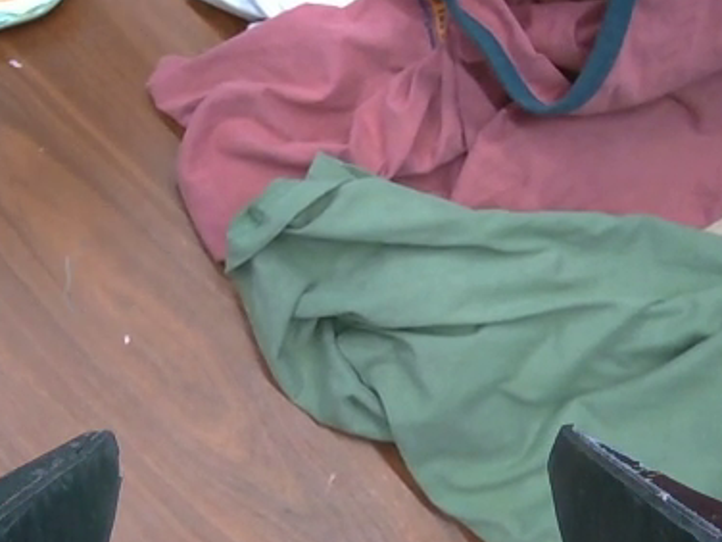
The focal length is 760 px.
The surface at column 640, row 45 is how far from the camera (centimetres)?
42.6 cm.
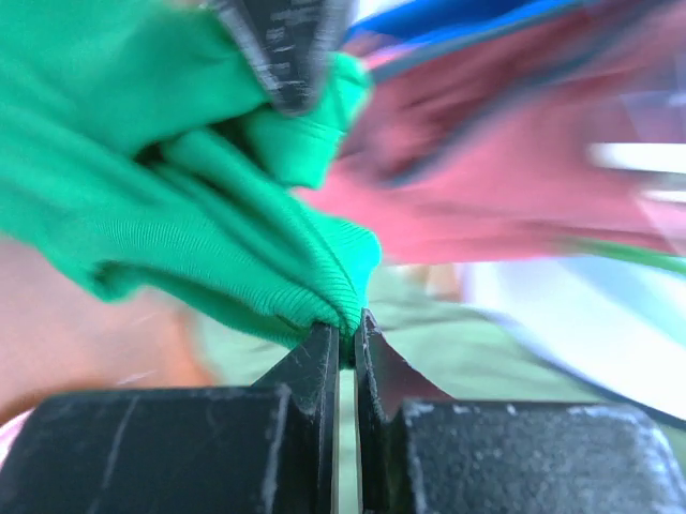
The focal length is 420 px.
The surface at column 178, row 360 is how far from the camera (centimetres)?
43.8 cm.
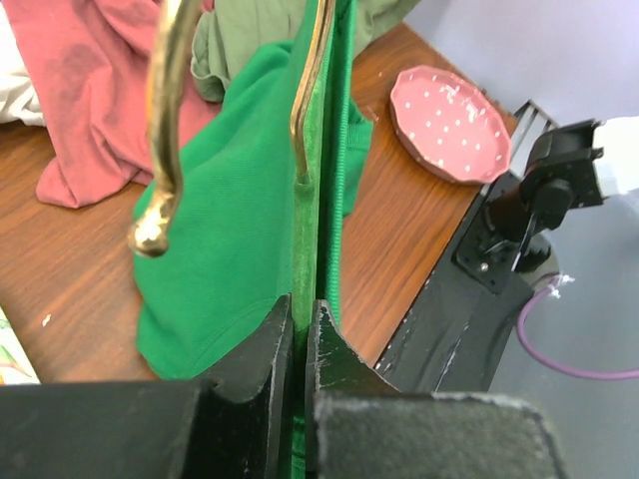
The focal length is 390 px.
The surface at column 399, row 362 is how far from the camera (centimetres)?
37.3 cm.
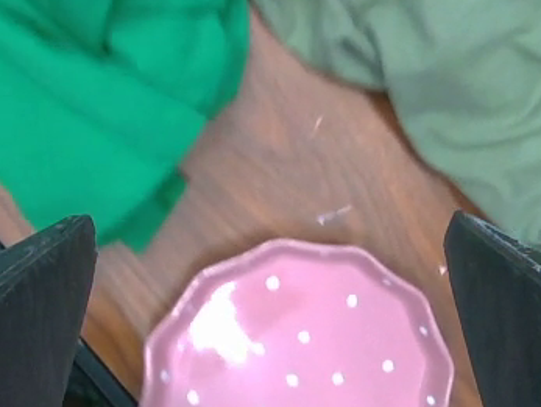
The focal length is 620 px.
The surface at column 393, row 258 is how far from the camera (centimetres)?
40.9 cm.
